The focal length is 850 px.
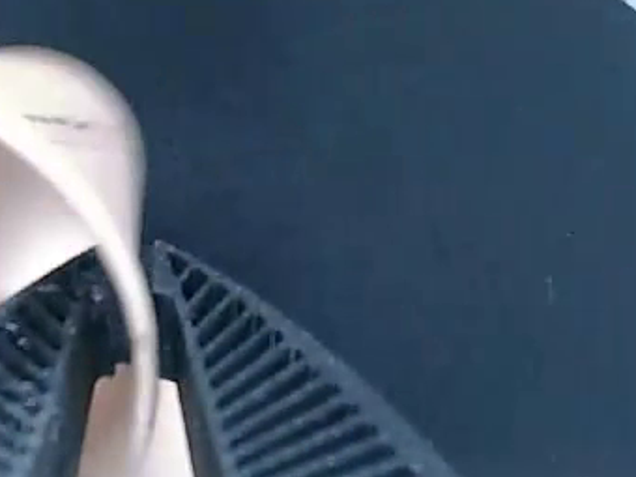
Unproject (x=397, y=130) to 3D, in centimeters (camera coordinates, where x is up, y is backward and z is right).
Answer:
(4.2, -33.1, 3.1)

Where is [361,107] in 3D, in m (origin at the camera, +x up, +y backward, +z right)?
(0.050, -0.327, 0.017)

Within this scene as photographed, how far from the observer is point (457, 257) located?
0.326 metres

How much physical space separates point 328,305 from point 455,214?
0.069 meters

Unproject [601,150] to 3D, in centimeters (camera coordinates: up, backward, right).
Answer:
(3.8, -37.6, 11.8)

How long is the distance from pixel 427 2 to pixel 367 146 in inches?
3.12

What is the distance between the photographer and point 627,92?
1.294ft

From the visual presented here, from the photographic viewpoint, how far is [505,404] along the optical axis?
1.038 feet

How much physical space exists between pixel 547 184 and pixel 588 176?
2.3cm

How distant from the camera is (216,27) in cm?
30.8

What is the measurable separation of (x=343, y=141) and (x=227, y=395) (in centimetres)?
22.4

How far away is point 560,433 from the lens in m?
0.323

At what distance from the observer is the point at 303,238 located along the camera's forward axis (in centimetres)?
29.8

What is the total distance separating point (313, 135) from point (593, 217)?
0.125 meters

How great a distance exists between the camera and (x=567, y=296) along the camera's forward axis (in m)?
0.344

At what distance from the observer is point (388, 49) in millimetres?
341

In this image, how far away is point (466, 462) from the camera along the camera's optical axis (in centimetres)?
30.2

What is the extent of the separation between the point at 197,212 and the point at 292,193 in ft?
0.123
